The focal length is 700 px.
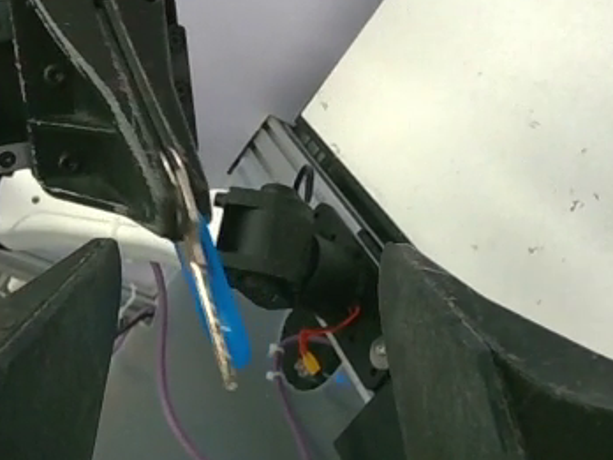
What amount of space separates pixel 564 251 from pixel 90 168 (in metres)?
0.37

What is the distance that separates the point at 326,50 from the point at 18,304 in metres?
0.76

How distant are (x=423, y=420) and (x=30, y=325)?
0.06 m

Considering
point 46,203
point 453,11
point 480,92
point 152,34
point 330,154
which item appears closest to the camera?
point 152,34

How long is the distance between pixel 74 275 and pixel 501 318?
0.226 feet

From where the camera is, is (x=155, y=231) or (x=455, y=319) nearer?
(x=455, y=319)

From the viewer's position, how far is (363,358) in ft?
1.92

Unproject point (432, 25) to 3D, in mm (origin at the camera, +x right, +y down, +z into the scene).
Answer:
(124, -202, 680)

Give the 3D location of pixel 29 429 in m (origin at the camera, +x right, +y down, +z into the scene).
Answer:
(-0.035, 0.025, 0.088)

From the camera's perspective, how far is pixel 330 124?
74.9cm

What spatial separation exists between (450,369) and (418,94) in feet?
1.93

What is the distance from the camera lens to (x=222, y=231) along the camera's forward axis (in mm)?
538

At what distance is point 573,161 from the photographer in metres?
0.51

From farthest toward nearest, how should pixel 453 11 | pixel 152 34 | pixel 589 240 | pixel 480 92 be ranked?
1. pixel 453 11
2. pixel 480 92
3. pixel 589 240
4. pixel 152 34

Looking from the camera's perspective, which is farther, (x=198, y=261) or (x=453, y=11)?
(x=453, y=11)

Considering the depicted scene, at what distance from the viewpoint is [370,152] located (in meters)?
0.68

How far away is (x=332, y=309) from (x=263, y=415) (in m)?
0.14

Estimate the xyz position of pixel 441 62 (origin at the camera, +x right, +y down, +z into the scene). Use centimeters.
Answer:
(12.7, -15.8, 65.2)

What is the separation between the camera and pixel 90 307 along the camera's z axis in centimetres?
12.0

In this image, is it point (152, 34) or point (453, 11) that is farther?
point (453, 11)

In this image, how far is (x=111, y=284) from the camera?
0.14 meters

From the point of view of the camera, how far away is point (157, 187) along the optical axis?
17.8 cm

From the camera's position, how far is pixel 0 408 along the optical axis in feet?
0.26
